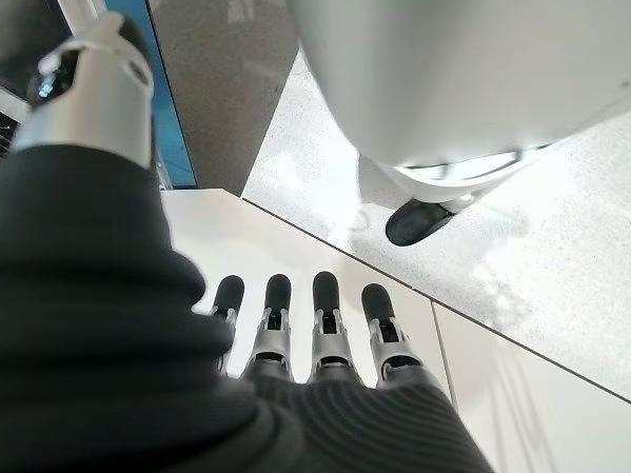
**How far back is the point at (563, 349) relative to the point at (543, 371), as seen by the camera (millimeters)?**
140 mm

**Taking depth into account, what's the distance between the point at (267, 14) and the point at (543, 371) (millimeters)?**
662 mm

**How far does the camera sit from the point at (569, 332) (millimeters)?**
567 mm

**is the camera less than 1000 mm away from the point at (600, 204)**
yes

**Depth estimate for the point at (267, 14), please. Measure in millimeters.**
558 mm

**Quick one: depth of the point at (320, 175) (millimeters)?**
578 mm

